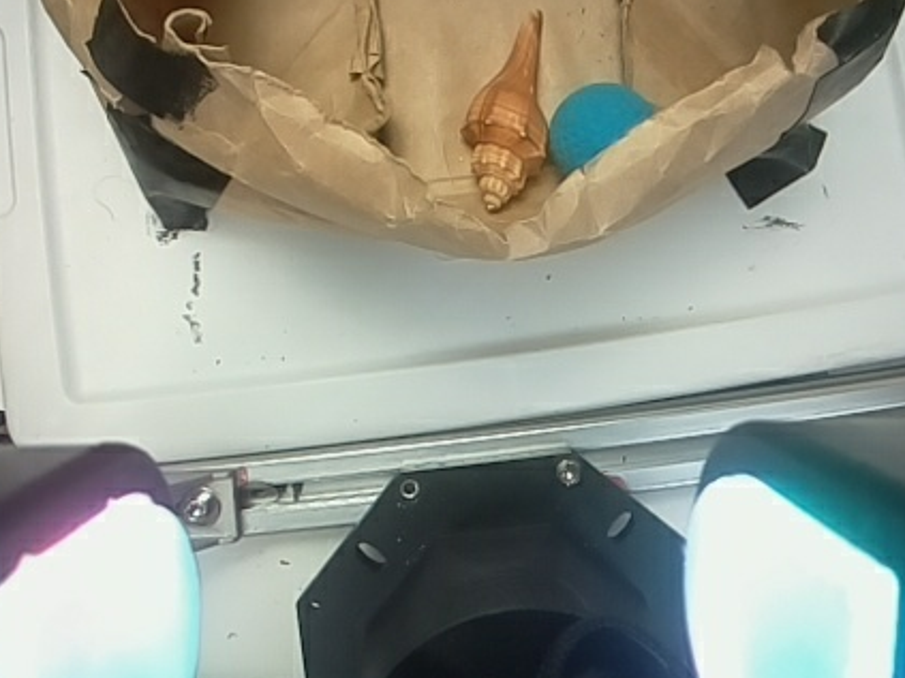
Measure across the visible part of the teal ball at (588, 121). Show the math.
Real size ≈ 3.6 cm
Opposite edges: (550, 149), (631, 90)
Size in the image = √((631 − 550)² + (149 − 90)²) = 100 px
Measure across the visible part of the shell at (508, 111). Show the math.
Real size ≈ 2.7 cm
Opposite edges: (470, 114), (541, 110)
Size in the image = √((541 − 470)² + (114 − 110)²) = 71 px
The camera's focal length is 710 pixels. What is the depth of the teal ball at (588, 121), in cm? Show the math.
Distance = focal length × real size ÷ size in the image = 710 × 3.6 ÷ 100 = 25.6 cm
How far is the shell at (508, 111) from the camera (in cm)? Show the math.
Distance = focal length × real size ÷ size in the image = 710 × 2.7 ÷ 71 = 27.0 cm
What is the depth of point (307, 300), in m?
0.286
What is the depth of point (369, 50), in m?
0.290
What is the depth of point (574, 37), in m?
0.292
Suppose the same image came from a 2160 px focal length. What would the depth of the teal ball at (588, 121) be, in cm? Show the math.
Distance = focal length × real size ÷ size in the image = 2160 × 3.6 ÷ 100 = 77.8 cm
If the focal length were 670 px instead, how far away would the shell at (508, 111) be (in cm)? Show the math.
Distance = focal length × real size ÷ size in the image = 670 × 2.7 ÷ 71 = 25.5 cm
